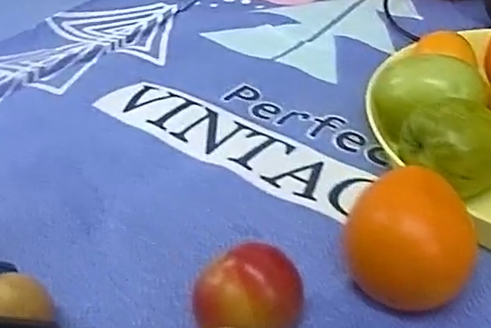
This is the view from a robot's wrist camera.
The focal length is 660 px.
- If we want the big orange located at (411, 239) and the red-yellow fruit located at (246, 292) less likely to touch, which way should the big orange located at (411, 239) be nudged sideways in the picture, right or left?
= right
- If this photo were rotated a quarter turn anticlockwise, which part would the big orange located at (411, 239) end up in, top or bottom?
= top
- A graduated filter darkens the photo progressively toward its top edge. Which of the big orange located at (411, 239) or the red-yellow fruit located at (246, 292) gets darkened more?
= the big orange
